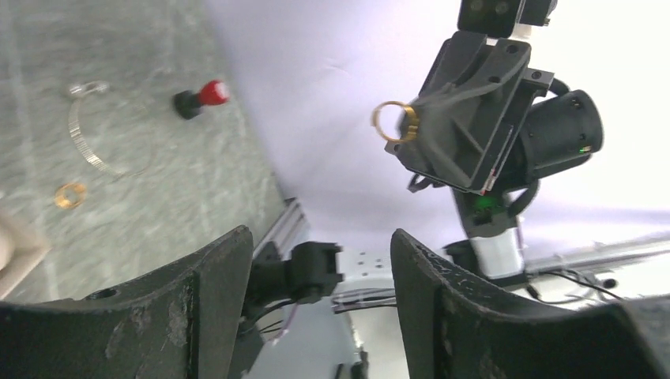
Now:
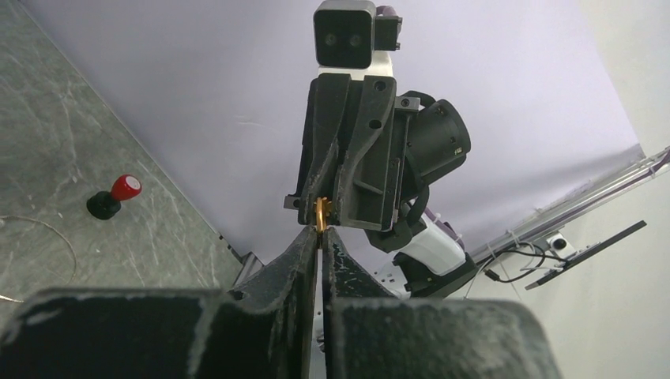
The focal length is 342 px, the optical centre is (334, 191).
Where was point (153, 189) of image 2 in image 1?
[228, 106]
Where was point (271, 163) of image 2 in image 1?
[344, 116]
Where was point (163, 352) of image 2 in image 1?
on the gripper
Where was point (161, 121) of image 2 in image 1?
[249, 41]
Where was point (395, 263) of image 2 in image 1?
[449, 252]
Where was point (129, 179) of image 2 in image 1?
[218, 86]
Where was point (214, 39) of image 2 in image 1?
out of view
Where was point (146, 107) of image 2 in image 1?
[239, 23]
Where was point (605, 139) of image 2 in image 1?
out of view
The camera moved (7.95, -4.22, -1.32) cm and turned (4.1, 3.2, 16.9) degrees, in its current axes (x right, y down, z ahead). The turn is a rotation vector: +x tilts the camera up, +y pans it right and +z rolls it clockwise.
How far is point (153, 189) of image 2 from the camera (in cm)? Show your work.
Same point in image 1: (228, 106)
Lens distortion: small
With the camera's turn undone = (228, 106) rotated by (-4.1, -3.2, -16.9) degrees = (191, 167)
Shift in x = 191 - 153 = 38 px
Pixels from centre = 191 - 334 = -143 px
Depth = (focal length * move right - pixels from centre * move ahead) / shift = (342 * 7.95 - (-143) * (-1.32)) / 38 = (2718.9 - 188.76) / 38 = 2530.14 / 38 = 66.6 cm
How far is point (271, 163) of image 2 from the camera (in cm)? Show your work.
Same point in image 1: (344, 116)
Lens distortion: small
With the camera's turn undone = (344, 116) rotated by (-4.1, -3.2, -16.9) degrees = (307, 144)
Shift in x = 307 - 271 = 36 px
Pixels from centre = 307 - 334 = -27 px
Depth = (focal length * move right - pixels from centre * move ahead) / shift = (342 * 7.95 - (-27) * (-1.32)) / 36 = (2718.9 - 35.64) / 36 = 2683.26 / 36 = 74.5 cm
